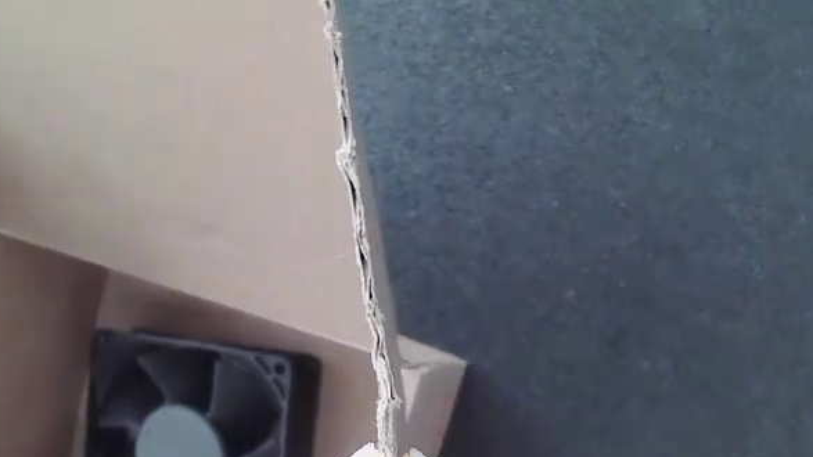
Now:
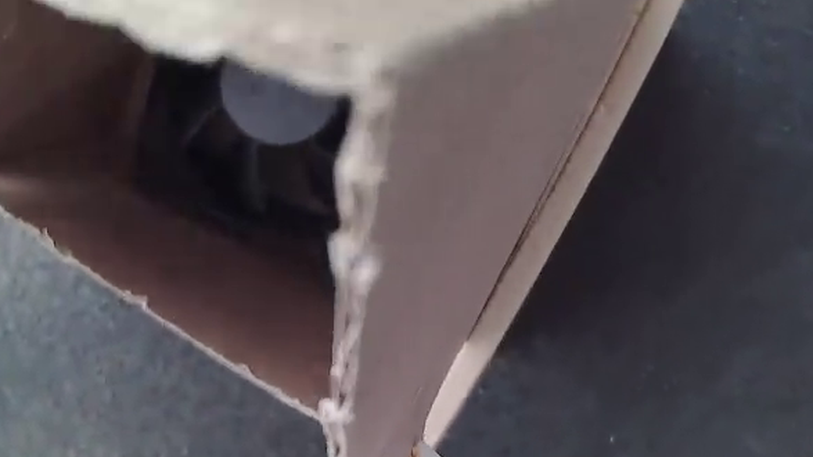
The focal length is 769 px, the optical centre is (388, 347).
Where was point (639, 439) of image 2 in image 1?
out of view
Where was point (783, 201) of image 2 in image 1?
out of view
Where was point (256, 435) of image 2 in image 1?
out of view
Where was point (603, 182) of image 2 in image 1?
out of view
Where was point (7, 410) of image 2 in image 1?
out of view
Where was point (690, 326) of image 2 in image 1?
out of view
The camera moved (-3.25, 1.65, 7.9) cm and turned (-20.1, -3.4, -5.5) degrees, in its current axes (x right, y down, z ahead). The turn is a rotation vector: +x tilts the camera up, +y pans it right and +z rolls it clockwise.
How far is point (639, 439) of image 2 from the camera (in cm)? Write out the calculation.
In image 1: out of view, so can't triangulate
Estimated depth ≈ 24.1 cm
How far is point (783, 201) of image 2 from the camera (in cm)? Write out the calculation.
In image 1: out of view, so can't triangulate
Estimated depth ≈ 20.3 cm
